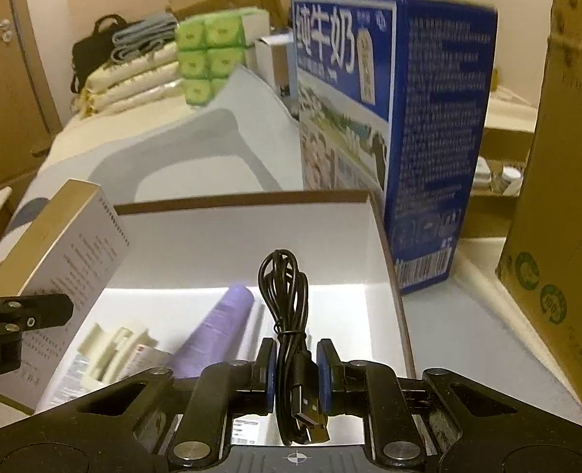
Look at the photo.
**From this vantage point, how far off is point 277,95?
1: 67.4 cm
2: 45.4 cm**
1

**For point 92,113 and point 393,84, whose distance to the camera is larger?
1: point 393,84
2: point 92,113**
2

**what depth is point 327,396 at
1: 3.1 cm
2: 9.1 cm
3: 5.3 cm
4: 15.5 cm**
2

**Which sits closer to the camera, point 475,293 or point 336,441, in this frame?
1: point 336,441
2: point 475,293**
1

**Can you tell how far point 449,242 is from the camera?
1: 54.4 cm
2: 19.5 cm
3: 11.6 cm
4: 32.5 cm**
4

